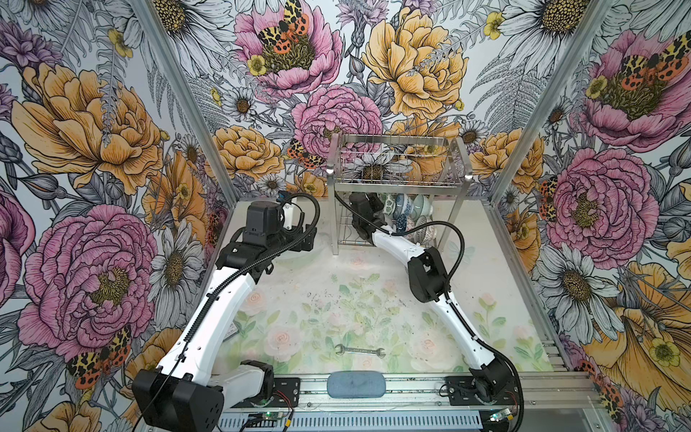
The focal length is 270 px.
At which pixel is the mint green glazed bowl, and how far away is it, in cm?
(421, 206), 105.1 cm
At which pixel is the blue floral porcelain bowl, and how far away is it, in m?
(408, 202), 1.053 m
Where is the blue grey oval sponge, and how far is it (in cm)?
(340, 385), 74.5 cm
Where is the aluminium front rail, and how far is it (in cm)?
(542, 391), 78.3 cm
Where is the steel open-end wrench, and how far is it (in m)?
(343, 349), 0.823 m
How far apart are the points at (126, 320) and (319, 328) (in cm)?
49.9
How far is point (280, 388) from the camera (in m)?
0.751
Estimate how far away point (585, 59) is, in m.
0.792
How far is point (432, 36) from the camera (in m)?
0.798
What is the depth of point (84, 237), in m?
0.567
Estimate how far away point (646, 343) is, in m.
0.639
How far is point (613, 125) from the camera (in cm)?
71.4
